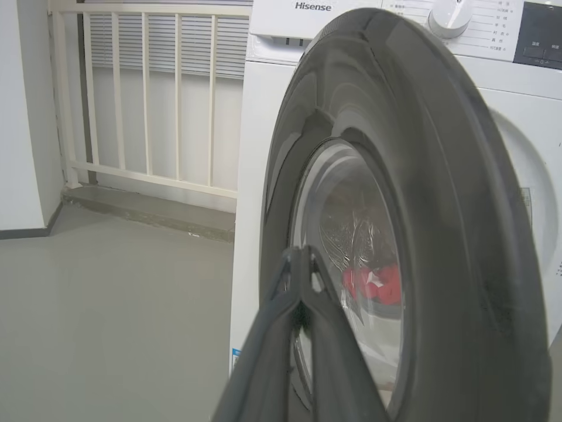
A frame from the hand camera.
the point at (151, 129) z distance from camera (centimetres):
146.1
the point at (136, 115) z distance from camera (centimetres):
144.7
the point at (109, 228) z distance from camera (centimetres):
148.2
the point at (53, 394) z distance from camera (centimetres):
65.4
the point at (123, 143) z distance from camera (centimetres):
153.1
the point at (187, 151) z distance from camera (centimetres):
145.5
